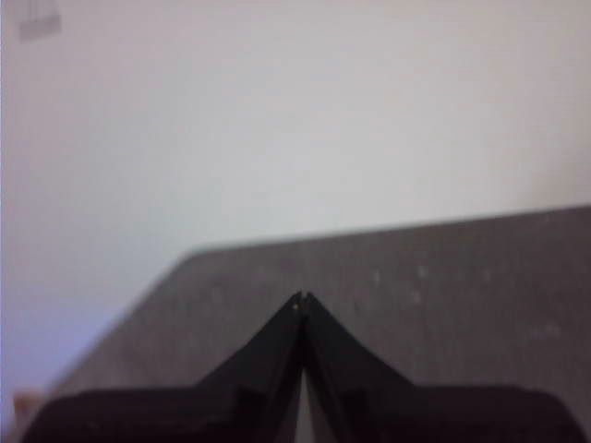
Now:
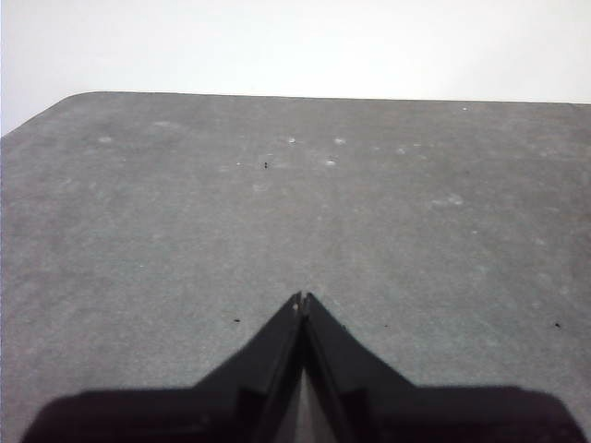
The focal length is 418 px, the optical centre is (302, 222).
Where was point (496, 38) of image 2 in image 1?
[554, 158]
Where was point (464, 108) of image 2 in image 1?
[539, 226]
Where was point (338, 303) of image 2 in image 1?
out of view
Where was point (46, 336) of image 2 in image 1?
out of view
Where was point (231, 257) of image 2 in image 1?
hidden
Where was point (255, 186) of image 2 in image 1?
hidden
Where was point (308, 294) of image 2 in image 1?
on the gripper
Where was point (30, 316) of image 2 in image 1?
out of view
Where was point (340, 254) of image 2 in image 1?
hidden
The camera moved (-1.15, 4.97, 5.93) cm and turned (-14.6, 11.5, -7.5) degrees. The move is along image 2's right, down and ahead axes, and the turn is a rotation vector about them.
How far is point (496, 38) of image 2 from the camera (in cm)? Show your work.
Same point in image 1: (554, 158)
Lens distortion: small
Without the rotation = (554, 158) rotated by (14.6, -11.5, 7.5) degrees = (474, 82)
Shift in y = 82 − 38 = 44 px
Pixels from centre = 82 − 222 = -140 px
Depth = (focal length × move down − pixels from centre × move ahead) ÷ shift = (418 × 4.97 − (-140) × 5.93) ÷ 44 = (2077.46 − (-830.2)) ÷ 44 = 2907.66 ÷ 44 = 66.1 cm
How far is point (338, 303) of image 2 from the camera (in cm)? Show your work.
Same point in image 1: out of view, so can't triangulate
Depth by eye ≈ 29.8 cm
